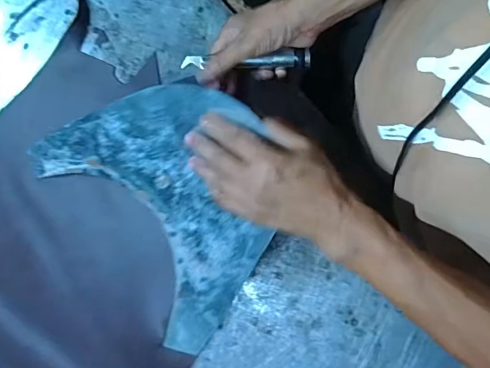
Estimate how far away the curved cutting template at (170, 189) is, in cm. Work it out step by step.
Endpoints: (41, 141), (198, 354)
True span ≈ 27.6 cm
Span in the image = √((198 - 41)² + (354 - 141)²) = 265 px
Focal length ≈ 430 px
Distance from the camera = focal length × true span / span in the image = 430 × 27.6 / 265 = 44.8 cm
